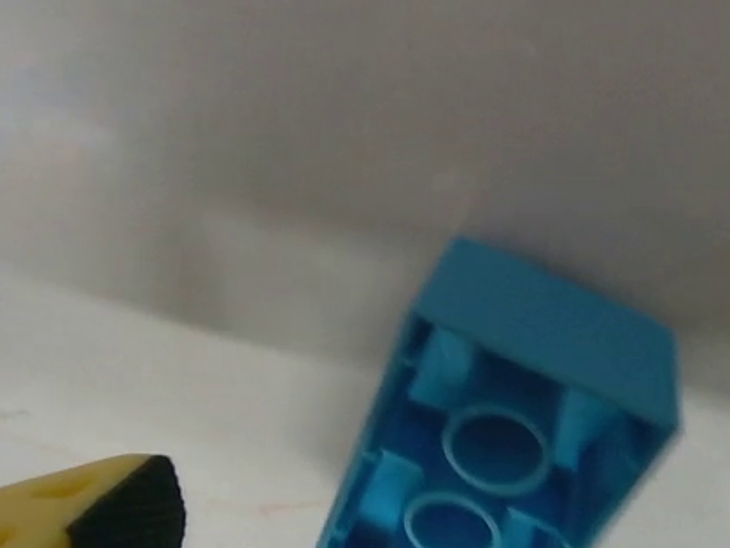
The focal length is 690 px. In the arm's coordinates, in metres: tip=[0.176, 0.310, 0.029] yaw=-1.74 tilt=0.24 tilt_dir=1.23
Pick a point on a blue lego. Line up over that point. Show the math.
Blue lego: pixel (524, 408)
Going straight down, the gripper lands at: (466, 492)
Error right in the image ≈ 0.008 m
Error up in the image ≈ 0.020 m
Image right, in the arm's axes = (cos(yaw), sin(yaw)) = (cos(-1.74), sin(-1.74)) = (-0.168, -0.986)
Image up, in the arm's axes = (-sin(yaw), cos(yaw)) = (0.986, -0.168)
Move = error right × image right + error up × image up = 0.008 × (-0.168, -0.986) + 0.020 × (0.986, -0.168) = (0.018, -0.011) m
Goal = tip + move = (0.176, 0.310) + (0.018, -0.011) = (0.194, 0.299) m
Length of the move = √(0.018² + (-0.011)²) = 0.021 m
Already lined up (within 0.02 m)? 0.021 ≥ 0.02, so no
